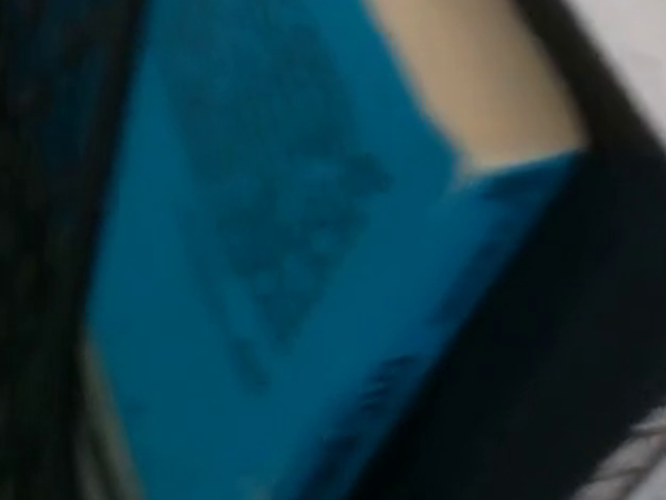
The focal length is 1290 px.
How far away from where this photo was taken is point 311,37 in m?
0.192

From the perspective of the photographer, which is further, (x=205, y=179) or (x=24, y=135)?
(x=24, y=135)

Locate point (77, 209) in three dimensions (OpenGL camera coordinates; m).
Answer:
(-0.053, 0.008, -0.274)

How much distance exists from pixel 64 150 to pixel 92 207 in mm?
20

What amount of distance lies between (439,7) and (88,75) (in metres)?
0.111

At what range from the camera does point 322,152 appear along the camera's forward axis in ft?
0.622

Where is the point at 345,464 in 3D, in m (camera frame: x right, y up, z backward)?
(0.002, -0.035, -0.208)

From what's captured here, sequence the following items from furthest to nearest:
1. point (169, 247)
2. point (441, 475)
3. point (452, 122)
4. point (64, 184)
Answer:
point (64, 184), point (169, 247), point (441, 475), point (452, 122)

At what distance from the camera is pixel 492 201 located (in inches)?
6.55

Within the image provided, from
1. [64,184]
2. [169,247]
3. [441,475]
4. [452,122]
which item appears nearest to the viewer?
[452,122]

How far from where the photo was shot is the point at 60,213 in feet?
0.932

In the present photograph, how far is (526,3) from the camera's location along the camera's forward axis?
7.14 inches

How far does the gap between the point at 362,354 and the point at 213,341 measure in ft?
0.141

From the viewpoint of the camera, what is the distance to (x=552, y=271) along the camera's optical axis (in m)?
0.176

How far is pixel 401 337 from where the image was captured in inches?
7.24

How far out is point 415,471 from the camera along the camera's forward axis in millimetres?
204

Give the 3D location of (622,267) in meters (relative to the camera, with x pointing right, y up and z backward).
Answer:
(0.037, -0.002, -0.165)

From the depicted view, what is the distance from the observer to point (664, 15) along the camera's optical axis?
0.173 metres

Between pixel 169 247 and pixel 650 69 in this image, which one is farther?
pixel 169 247

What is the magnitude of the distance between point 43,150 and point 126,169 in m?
0.046

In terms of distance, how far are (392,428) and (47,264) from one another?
11.6cm

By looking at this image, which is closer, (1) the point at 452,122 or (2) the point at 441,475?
(1) the point at 452,122

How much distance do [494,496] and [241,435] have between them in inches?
1.81
